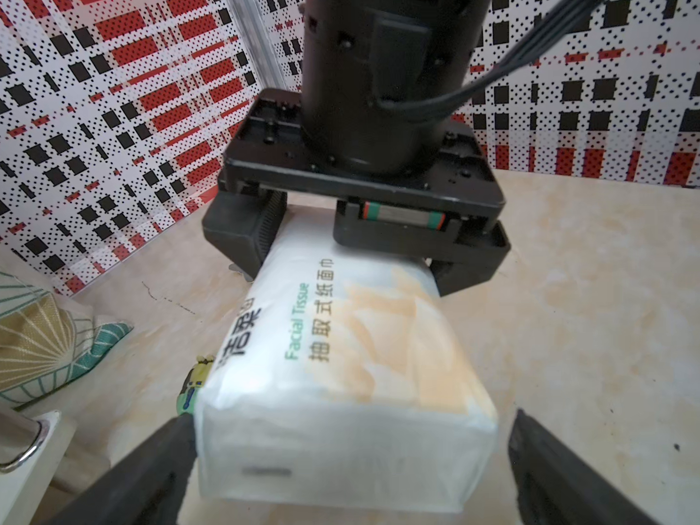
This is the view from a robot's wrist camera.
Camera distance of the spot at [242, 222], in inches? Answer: around 5.2in
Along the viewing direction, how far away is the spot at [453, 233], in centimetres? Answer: around 12.1cm
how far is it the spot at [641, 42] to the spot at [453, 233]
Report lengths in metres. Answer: around 0.361m
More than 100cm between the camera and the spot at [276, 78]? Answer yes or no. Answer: no
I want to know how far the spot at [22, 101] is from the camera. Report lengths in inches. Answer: around 17.2in
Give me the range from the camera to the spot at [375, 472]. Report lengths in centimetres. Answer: around 10.1cm
